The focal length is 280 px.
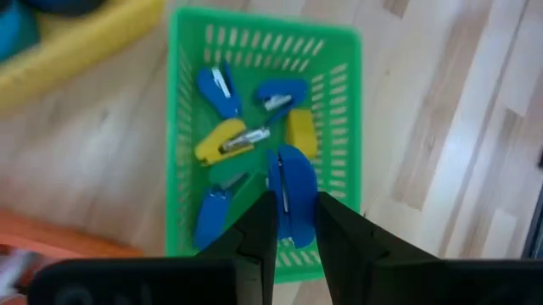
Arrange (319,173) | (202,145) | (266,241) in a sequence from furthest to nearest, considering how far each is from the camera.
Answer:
(319,173) → (202,145) → (266,241)

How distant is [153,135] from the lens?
19.1 centimetres

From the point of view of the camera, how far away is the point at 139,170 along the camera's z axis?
0.619 feet

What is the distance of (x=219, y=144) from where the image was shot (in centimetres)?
18.5

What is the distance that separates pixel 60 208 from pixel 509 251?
406mm

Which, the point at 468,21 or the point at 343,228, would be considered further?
the point at 468,21

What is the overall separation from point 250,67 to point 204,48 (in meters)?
0.039

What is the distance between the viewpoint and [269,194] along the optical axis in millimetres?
101

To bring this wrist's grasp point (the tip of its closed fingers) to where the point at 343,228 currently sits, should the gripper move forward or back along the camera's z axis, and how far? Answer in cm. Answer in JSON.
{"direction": "back", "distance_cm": 3.6}

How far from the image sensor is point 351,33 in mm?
169

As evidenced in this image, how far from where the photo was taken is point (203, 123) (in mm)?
196

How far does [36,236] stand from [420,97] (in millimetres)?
296

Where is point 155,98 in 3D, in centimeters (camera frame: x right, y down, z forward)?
(-8.2, -4.0, 19.2)

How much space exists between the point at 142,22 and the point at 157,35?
0.095 ft

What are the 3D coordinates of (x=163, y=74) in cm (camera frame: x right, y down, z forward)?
(-7.7, -5.7, 19.3)

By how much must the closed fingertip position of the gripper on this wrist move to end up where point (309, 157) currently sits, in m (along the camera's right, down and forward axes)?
(0.016, -0.018, 0.089)

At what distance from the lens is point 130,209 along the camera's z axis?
0.187 metres

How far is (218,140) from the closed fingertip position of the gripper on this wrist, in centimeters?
9.3

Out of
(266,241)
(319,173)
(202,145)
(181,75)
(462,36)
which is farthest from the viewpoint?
(462,36)

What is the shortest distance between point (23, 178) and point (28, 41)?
83 mm

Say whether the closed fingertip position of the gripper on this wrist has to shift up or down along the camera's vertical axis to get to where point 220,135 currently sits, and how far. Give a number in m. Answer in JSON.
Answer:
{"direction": "up", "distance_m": 0.032}

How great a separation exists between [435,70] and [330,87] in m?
0.135

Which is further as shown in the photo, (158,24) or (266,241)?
(158,24)

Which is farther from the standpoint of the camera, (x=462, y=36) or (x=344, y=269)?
(x=462, y=36)

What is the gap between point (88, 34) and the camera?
13.2 cm

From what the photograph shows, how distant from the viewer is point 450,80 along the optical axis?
26.3cm

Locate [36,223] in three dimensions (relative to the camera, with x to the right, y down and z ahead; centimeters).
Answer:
(-14.6, 4.2, 16.8)
